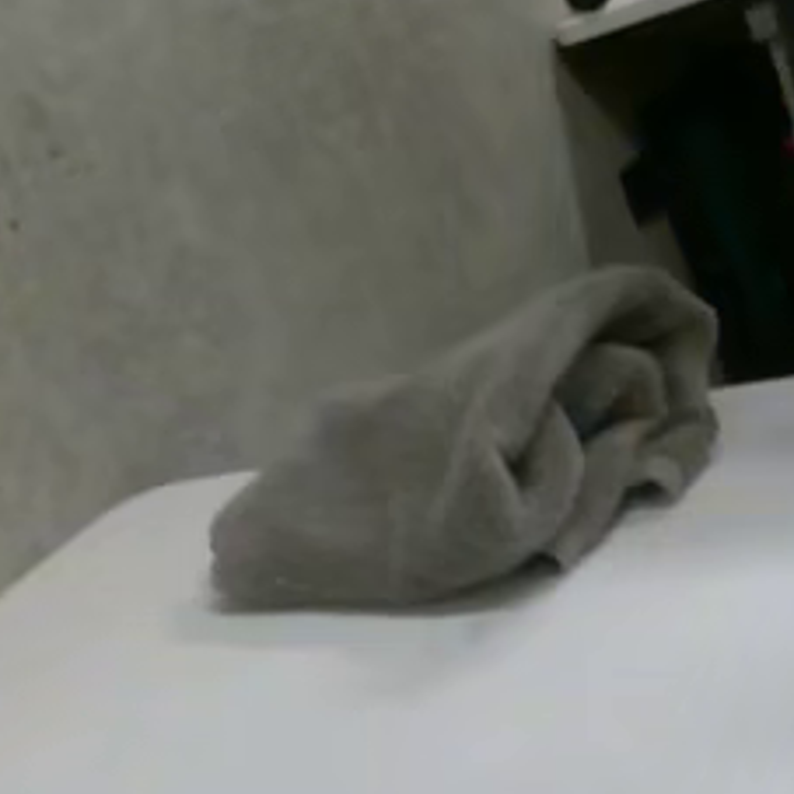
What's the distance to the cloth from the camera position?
0.55 m.
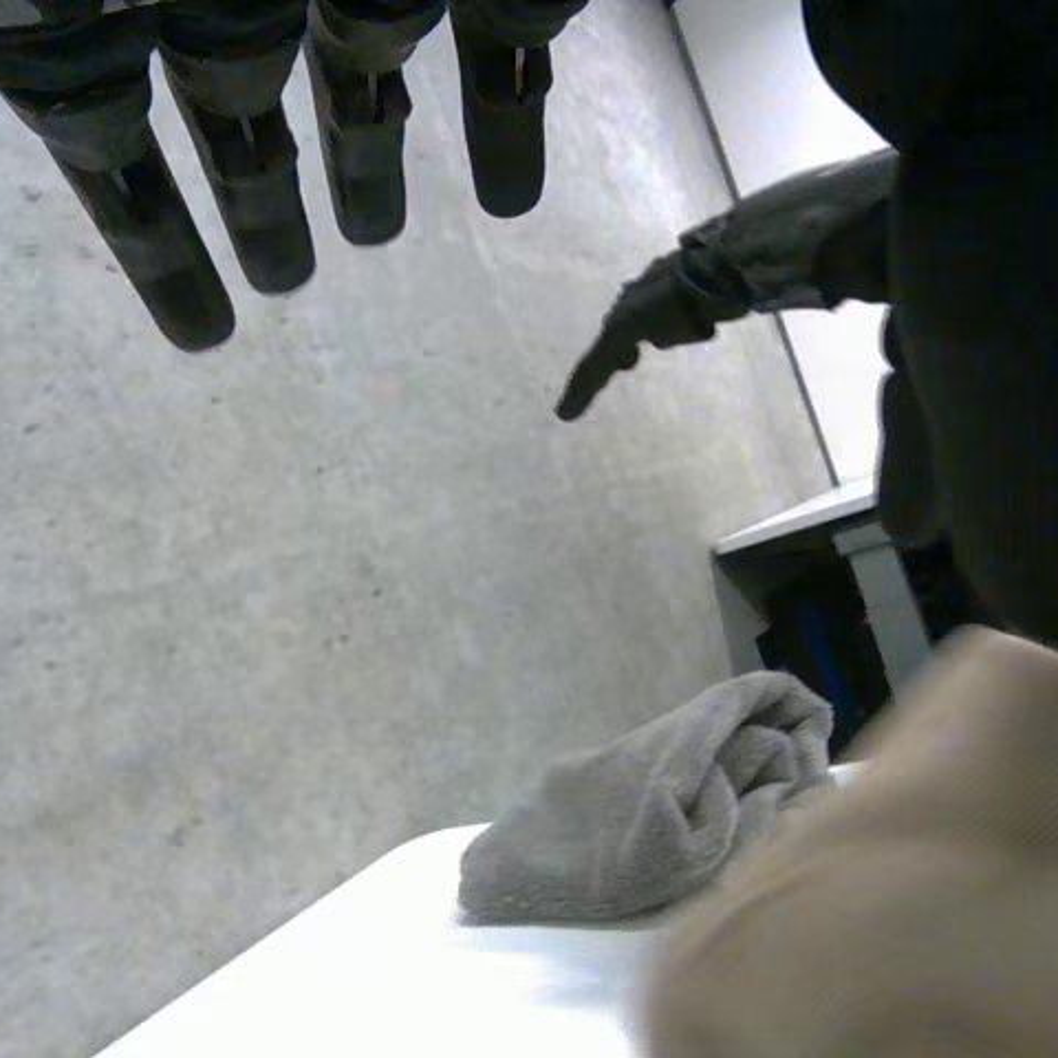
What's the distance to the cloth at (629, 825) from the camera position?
0.47 m.
